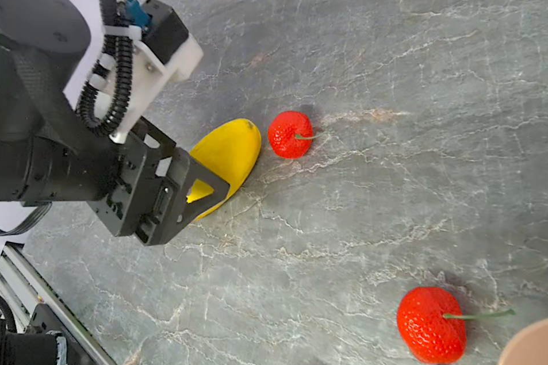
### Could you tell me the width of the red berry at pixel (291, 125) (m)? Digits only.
0.039

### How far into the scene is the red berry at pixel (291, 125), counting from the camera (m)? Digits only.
0.324

